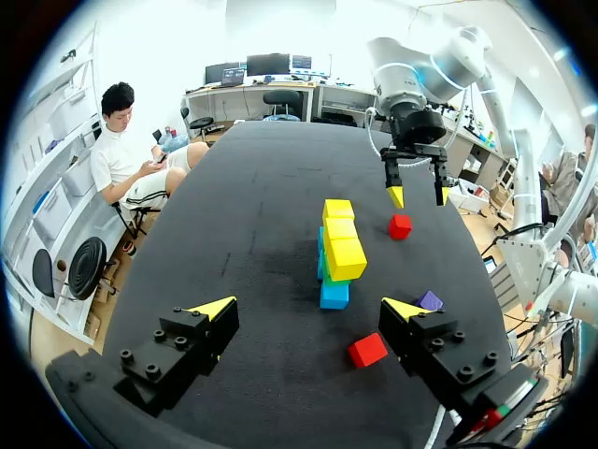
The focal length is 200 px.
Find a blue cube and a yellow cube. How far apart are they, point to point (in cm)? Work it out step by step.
Blue cube: pixel (333, 295), depth ≈ 21.6 cm
Yellow cube: pixel (346, 256), depth ≈ 18.2 cm
Gap in the image plane ≈ 5.0 cm
Depth gap = 21.6 - 18.2 = 3.4 cm
Total distance = √(gap in the image plane² + depth gap²) = √(5.0² + 3.4²) = 6.0 cm
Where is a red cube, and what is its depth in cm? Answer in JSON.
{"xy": [366, 351], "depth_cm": 17.3}
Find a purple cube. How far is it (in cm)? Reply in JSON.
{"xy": [428, 301], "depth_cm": 21.1}
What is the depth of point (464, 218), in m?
1.612
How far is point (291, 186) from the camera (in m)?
0.395
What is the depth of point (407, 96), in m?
0.258
